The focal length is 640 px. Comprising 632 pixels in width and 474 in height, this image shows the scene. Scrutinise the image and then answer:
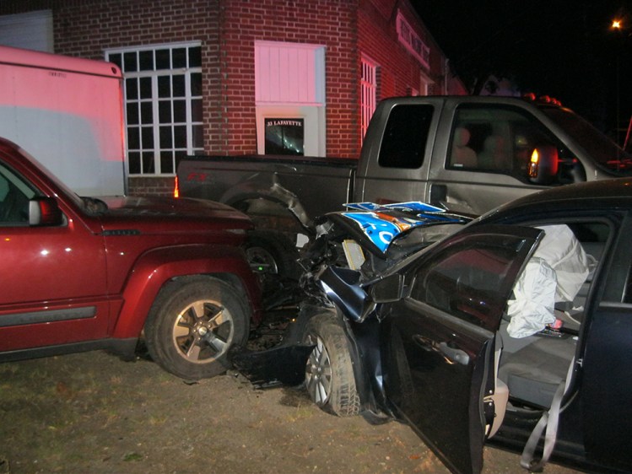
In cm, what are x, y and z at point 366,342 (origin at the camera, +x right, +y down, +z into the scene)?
(30, 63, 386)

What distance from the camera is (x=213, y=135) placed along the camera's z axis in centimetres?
1067

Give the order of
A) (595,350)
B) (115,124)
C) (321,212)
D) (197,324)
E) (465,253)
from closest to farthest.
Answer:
(595,350)
(465,253)
(197,324)
(321,212)
(115,124)

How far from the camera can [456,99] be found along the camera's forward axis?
5880 millimetres

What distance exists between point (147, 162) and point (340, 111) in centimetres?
356

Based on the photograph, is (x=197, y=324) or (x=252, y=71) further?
(x=252, y=71)

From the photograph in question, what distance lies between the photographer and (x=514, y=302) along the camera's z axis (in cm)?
336

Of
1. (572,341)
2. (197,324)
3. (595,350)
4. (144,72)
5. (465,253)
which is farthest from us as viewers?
(144,72)

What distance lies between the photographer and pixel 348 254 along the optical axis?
4.83m

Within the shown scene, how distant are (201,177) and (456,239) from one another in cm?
436

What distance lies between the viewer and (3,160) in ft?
14.2

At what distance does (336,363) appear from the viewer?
404 cm

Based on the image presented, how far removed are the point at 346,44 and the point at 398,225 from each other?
7682 millimetres

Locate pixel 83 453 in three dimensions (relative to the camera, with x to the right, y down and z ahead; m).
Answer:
(-1.43, 1.33, 3.95)

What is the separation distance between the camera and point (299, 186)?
6398 mm

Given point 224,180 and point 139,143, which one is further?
point 139,143

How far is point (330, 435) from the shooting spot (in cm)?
418

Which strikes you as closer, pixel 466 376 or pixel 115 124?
pixel 466 376

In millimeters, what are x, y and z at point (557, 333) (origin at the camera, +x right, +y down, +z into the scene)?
(1506, 603, 4009)

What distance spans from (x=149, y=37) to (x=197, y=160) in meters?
4.79

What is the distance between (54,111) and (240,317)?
16.1 feet

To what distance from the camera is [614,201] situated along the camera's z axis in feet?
9.12

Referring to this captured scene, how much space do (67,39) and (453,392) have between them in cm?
1082
